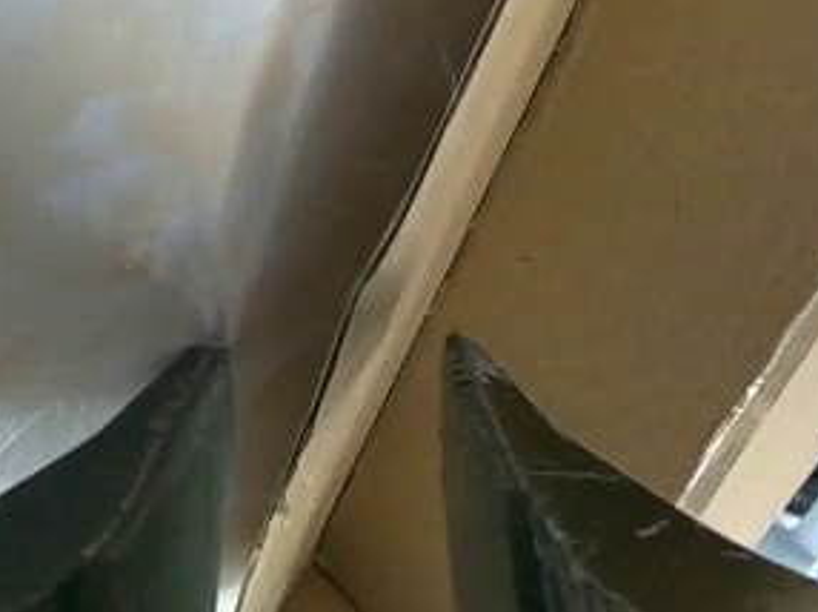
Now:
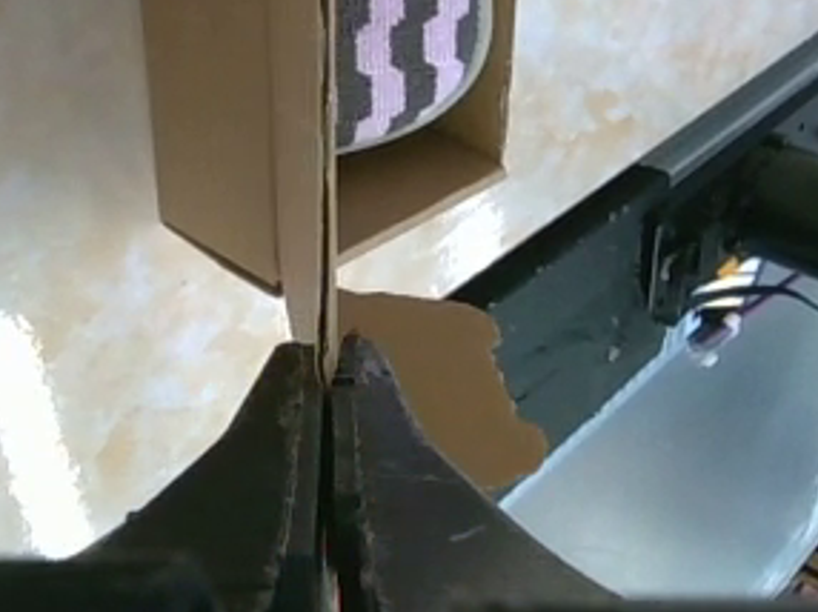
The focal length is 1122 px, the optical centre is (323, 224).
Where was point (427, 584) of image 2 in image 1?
on the gripper
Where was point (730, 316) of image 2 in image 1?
out of view
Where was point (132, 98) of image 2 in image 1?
hidden
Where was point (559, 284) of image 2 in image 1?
hidden
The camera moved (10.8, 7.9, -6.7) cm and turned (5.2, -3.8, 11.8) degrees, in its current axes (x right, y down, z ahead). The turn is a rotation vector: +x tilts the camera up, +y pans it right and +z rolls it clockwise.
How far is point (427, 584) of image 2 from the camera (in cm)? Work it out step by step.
Same point in image 1: it moves with the camera, so can't triangulate
Depth: about 7.3 cm
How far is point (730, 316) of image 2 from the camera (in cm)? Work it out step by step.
Same point in image 1: out of view, so can't triangulate
Depth: about 65.7 cm
